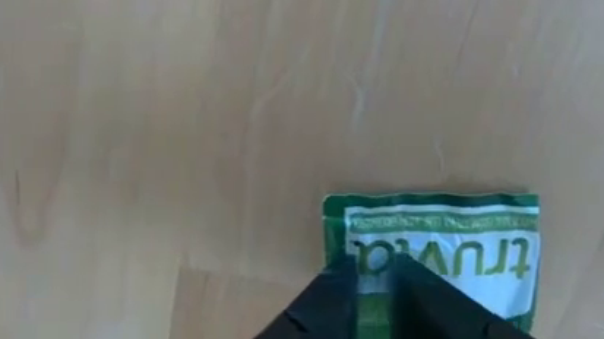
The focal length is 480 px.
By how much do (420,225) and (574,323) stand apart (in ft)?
0.19

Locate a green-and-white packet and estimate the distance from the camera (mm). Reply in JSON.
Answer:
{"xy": [468, 253], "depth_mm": 107}

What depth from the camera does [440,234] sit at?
0.11 m

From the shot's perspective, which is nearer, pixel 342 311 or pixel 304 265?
pixel 342 311

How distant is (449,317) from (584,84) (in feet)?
0.21

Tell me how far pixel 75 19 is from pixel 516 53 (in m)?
0.09

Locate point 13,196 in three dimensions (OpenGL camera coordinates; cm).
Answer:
(-6.5, -0.6, -10.8)

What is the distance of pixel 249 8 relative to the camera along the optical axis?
9.5 cm

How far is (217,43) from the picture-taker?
0.318 ft

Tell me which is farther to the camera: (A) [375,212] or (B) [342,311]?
(A) [375,212]

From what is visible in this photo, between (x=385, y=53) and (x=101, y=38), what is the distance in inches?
2.25

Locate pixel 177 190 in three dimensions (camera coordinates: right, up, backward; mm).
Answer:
(-28, -5, -108)

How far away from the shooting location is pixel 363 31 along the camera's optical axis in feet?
0.32

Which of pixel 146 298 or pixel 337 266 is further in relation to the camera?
pixel 146 298

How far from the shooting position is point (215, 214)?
0.360ft

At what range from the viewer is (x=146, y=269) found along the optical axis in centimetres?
11.5

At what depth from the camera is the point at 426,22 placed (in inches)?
3.78

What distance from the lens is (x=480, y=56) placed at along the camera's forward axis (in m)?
0.10
